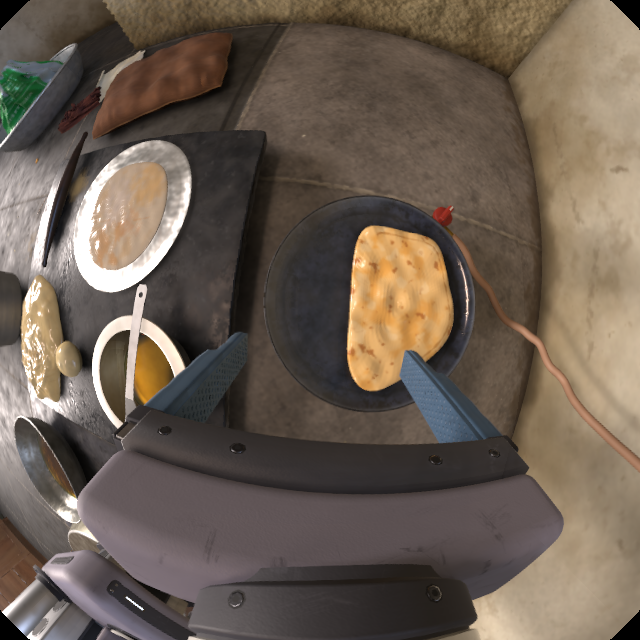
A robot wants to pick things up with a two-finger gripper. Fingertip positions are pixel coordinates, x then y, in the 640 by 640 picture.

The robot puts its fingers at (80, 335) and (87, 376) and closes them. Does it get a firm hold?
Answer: No

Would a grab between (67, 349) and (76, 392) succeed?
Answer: No

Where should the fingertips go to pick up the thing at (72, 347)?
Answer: [[69, 336], [77, 380]]

